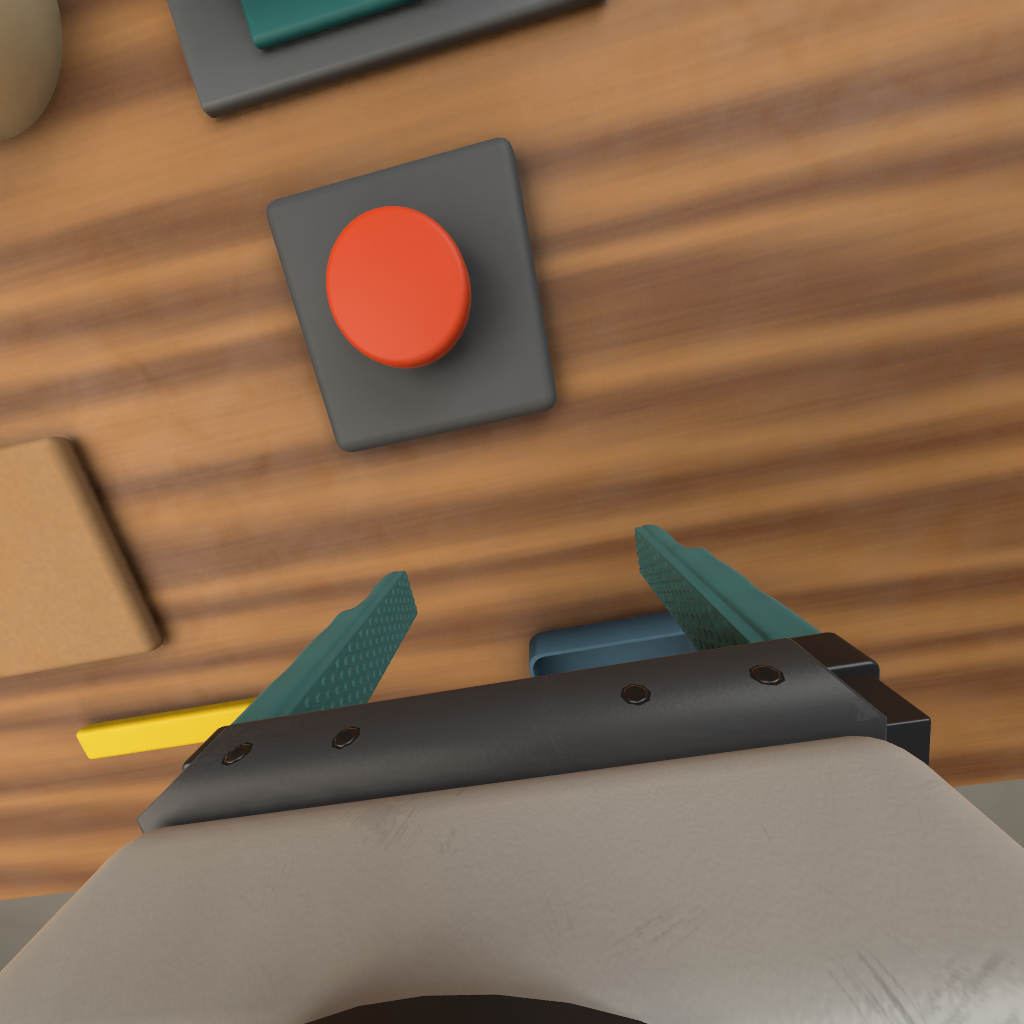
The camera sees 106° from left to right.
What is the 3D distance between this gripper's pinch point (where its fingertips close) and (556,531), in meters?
0.08

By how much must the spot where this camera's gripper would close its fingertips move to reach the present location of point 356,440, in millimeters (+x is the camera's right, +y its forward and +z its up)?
(-100, 47, 73)

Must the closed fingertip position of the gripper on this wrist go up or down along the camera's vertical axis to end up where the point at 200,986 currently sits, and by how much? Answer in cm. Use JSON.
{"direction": "down", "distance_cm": 1.7}

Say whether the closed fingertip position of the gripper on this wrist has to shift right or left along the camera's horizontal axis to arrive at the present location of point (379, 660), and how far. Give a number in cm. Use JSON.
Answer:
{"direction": "left", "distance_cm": 5.5}

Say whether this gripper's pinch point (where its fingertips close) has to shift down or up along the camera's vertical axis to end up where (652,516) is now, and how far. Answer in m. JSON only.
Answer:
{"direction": "up", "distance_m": 0.026}

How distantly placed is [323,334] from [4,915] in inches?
117.65

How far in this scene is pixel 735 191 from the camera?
0.682ft

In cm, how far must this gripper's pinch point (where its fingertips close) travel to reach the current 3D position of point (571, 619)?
10.8

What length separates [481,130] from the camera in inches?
8.10

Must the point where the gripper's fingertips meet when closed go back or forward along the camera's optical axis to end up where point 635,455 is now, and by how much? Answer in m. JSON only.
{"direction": "forward", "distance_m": 0.060}

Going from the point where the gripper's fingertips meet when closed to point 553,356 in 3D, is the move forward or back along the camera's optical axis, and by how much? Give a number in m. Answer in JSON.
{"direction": "forward", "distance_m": 0.048}

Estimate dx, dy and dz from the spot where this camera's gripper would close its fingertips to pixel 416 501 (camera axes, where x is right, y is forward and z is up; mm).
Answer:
(-69, 73, 36)

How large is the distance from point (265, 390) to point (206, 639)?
0.642 feet

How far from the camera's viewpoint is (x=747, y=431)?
9.34 inches

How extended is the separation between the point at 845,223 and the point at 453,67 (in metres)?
0.23

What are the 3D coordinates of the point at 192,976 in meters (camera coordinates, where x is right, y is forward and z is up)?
(-0.032, 0.037, -0.046)

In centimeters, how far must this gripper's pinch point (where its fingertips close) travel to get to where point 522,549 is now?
7.8

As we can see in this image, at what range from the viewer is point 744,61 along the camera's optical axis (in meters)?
0.20

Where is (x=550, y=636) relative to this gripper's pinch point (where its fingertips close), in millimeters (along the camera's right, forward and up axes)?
(22, 80, -58)

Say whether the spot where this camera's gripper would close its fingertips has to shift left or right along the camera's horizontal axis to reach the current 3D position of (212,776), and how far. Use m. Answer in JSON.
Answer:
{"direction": "left", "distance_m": 0.055}
